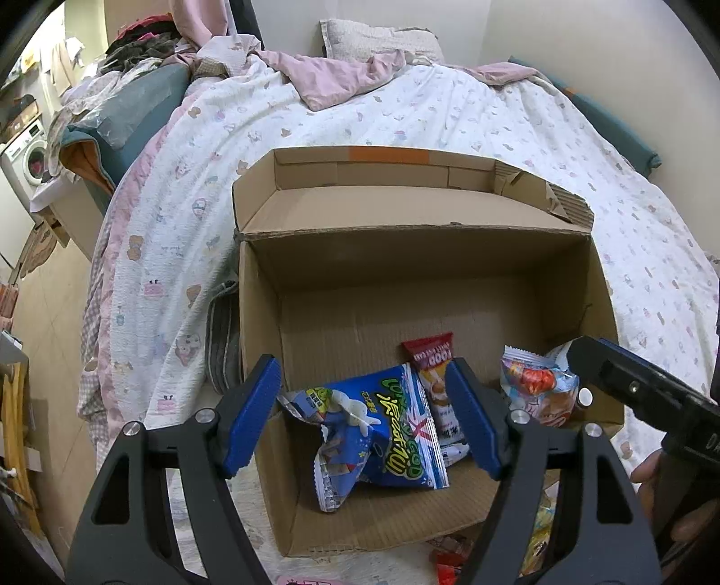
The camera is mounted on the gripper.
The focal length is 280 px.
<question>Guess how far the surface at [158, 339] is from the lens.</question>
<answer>It's roughly 22.1 cm from the lens.</answer>
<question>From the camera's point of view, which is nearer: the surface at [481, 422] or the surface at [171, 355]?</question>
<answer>The closer one is the surface at [481, 422].</answer>
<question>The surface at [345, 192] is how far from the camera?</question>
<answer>25.4 cm or so.</answer>
